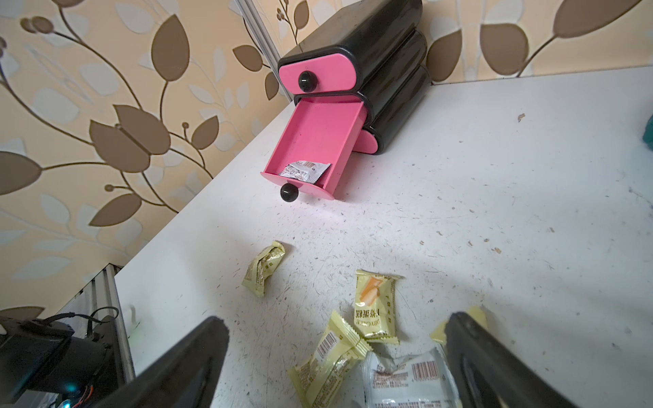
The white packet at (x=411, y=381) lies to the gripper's right.
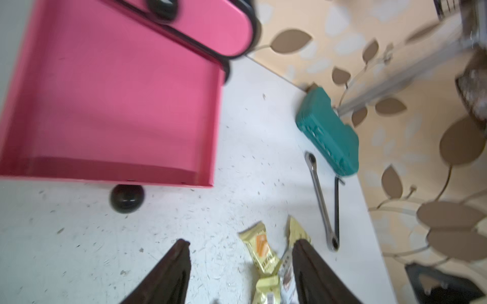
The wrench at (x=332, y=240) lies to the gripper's right.
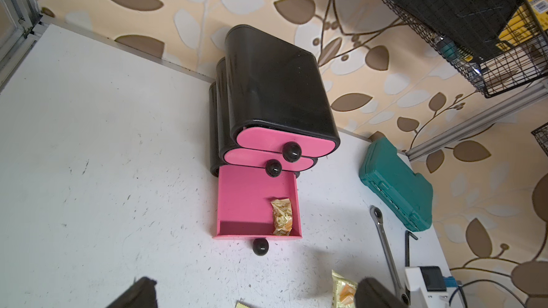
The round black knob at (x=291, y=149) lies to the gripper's right.
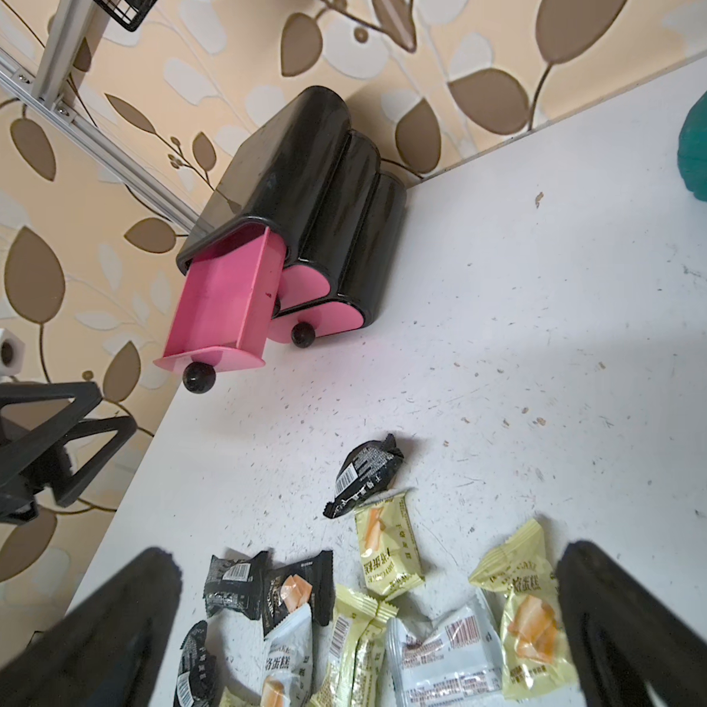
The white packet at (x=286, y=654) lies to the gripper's left.
